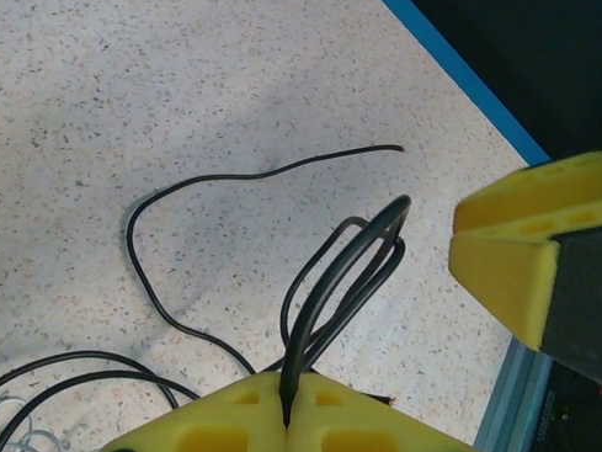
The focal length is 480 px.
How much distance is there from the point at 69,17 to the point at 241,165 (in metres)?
0.142

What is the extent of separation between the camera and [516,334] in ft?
0.472

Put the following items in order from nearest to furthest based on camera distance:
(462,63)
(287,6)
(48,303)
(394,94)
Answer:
(48,303)
(287,6)
(394,94)
(462,63)

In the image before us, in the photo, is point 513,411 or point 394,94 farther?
point 394,94

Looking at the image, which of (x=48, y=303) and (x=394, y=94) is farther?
(x=394, y=94)

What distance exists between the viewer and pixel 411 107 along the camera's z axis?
1.483 feet

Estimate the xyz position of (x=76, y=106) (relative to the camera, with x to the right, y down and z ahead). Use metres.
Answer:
(-0.130, -0.069, 0.271)

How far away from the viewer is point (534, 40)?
518 millimetres

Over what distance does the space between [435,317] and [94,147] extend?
258mm

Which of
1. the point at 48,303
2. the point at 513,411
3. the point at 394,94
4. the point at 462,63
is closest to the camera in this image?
the point at 48,303

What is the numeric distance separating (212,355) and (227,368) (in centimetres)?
1.1

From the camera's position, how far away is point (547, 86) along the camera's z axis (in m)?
0.538

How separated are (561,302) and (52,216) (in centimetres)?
22.7

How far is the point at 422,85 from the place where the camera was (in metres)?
0.479

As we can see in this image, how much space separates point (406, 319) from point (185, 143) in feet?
0.631

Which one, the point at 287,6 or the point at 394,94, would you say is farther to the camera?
the point at 394,94

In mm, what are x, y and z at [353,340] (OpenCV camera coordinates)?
(34, 73, 308)

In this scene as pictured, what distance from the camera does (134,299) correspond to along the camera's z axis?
24.5 cm

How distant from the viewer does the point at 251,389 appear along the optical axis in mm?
82

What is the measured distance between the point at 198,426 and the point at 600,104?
22.95 inches

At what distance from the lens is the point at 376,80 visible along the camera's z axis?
44.0 centimetres

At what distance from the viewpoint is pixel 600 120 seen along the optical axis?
529 mm

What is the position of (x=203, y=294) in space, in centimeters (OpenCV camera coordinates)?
(-5.4, 3.8, 26.6)
